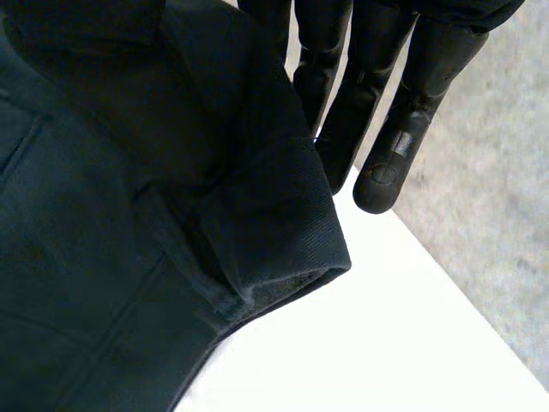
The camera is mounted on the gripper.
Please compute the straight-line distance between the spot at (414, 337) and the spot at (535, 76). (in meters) 0.41 meters.
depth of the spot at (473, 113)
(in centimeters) 53 centimeters.
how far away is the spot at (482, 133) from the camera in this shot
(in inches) 21 inches.
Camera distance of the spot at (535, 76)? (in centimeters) 48 centimeters.
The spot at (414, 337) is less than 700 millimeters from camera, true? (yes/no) Yes.
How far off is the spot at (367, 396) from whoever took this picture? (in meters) 0.29 meters.
